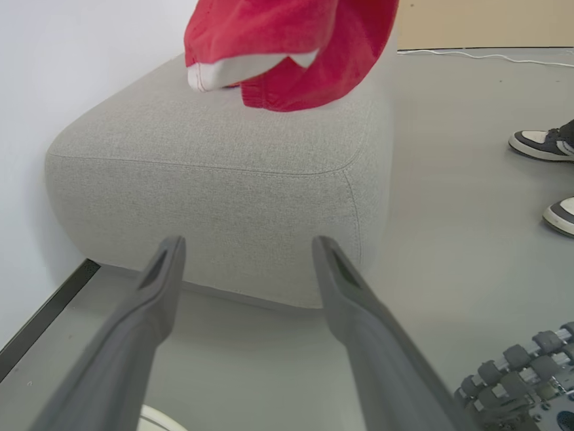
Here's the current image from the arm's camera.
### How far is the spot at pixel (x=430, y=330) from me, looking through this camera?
56.2 centimeters

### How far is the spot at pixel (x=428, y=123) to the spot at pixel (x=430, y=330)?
79.6 centimeters

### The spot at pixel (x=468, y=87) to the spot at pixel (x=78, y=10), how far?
138.4 centimeters

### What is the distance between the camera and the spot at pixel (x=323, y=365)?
52.5 centimeters

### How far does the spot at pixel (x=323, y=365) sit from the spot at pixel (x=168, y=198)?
35.4 centimeters

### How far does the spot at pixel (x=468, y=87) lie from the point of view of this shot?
133.9 centimeters

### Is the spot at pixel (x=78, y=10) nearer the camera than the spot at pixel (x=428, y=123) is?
yes

